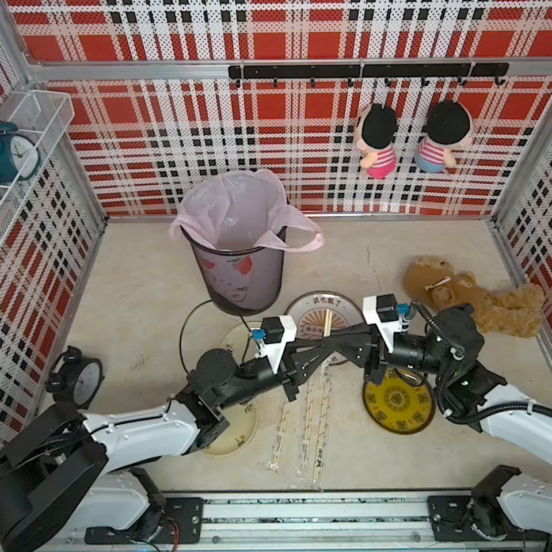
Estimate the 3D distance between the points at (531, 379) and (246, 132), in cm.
87.9
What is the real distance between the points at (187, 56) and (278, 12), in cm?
21.5
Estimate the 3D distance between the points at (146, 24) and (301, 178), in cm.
54.0
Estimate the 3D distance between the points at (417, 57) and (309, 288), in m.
0.58
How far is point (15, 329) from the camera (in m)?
0.89
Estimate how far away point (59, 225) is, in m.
1.07
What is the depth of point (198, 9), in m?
0.84
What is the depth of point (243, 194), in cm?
96.6
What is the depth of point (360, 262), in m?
1.16
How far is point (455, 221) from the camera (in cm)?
125.1
